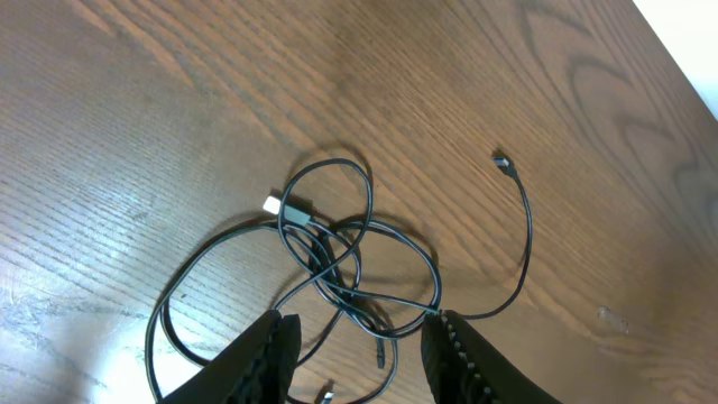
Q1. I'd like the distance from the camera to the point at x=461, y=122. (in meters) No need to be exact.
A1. 0.36 m

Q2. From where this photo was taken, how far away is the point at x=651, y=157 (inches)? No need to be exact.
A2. 18 in

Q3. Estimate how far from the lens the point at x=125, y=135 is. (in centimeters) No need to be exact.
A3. 27 cm

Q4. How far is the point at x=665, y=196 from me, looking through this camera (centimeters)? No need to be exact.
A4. 49 cm

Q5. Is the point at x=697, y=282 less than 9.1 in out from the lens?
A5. No

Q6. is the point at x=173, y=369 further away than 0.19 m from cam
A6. Yes

